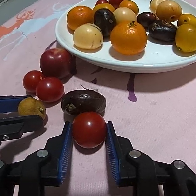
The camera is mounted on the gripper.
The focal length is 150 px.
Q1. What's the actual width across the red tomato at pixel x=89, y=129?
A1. 2.7cm

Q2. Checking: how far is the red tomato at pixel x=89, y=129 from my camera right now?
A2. 10.9cm

